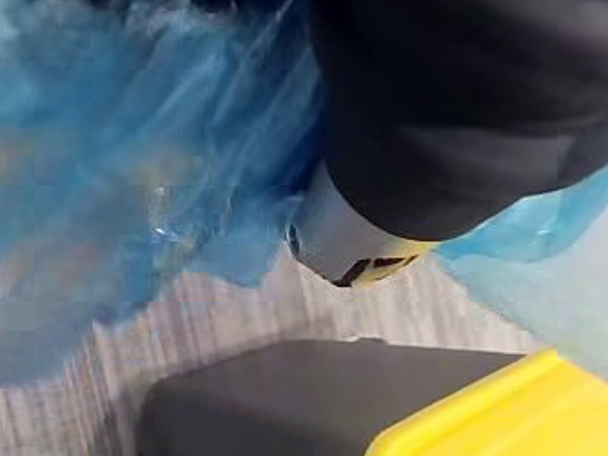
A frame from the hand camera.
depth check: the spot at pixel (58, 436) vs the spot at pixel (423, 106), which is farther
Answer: the spot at pixel (58, 436)
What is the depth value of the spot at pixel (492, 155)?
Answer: roughly 64 mm
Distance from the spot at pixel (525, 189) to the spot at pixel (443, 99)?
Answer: roughly 20 mm
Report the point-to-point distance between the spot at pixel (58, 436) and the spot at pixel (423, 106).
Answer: roughly 639 mm
